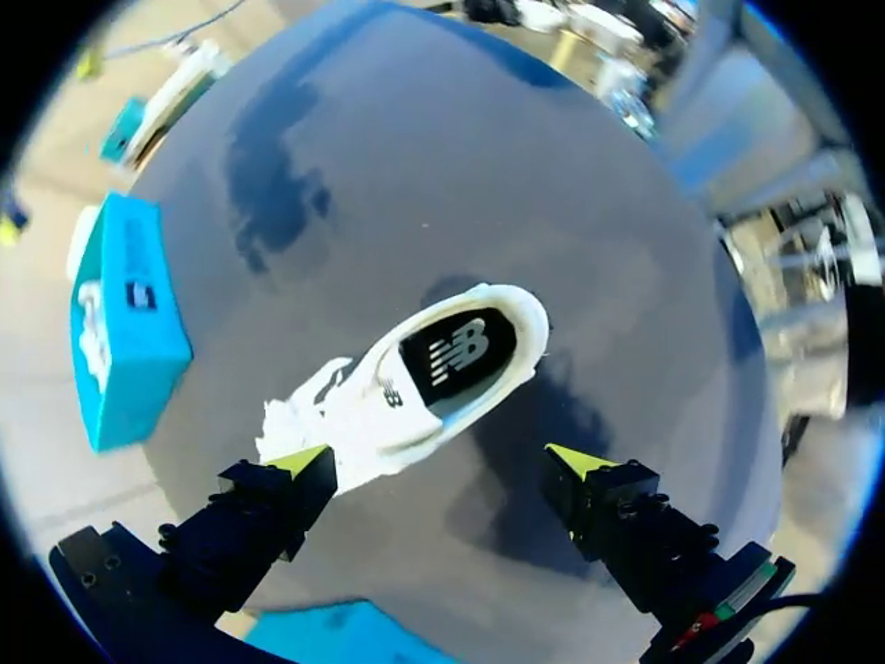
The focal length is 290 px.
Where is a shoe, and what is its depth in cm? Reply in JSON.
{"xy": [385, 407], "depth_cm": 16.9}
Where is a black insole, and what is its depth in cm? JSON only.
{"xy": [450, 356], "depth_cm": 22.1}
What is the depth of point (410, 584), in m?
0.259
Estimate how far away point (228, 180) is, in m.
0.300
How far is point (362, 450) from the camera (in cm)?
17.8
